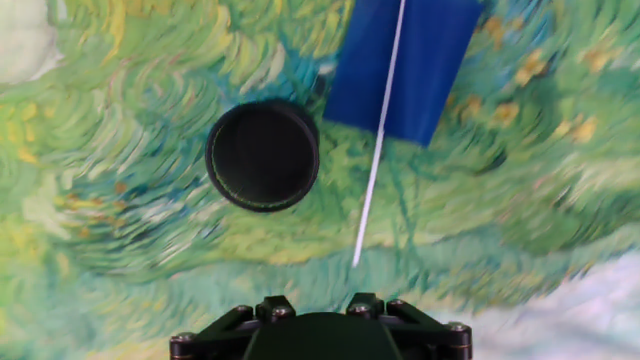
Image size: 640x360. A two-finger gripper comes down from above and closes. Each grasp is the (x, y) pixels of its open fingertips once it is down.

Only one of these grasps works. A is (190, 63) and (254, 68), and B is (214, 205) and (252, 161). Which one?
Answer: B

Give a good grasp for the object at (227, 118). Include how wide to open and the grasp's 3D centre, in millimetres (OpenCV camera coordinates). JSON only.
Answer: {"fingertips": [[190, 139], [251, 144]], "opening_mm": 50, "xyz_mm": [-85, -37, 372]}

